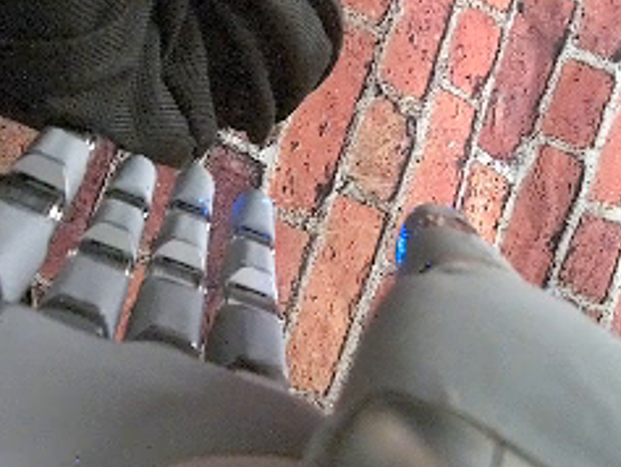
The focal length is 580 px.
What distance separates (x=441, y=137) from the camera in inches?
25.03

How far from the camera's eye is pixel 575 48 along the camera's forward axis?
0.689 metres

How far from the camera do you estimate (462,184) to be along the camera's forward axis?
0.648 m

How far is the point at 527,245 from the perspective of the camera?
0.680 m

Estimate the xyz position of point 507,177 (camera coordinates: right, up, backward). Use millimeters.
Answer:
(205, 58, -673)

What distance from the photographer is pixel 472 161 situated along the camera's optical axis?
654 mm

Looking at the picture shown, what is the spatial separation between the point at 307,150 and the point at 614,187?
350 millimetres

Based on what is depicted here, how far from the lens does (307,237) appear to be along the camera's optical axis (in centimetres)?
59.3

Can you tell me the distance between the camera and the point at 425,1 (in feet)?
2.044

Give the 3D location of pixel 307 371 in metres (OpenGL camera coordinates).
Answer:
(-0.008, -0.127, -0.600)

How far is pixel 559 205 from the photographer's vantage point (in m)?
0.686

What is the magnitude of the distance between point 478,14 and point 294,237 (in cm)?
30.0

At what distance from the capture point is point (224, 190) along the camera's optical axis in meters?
0.565

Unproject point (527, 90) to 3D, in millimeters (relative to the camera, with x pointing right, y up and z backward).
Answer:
(230, 146, -678)
